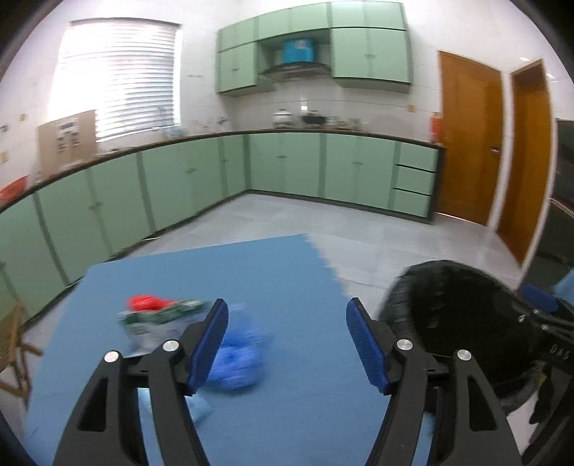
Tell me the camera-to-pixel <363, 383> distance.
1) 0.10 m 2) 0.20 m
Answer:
2)
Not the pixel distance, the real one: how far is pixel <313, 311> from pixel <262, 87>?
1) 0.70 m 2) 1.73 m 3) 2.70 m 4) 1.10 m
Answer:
3)
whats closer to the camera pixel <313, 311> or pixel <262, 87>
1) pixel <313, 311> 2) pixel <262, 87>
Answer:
1)
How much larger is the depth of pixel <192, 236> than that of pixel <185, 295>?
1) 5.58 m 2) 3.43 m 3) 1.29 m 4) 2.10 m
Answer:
3)
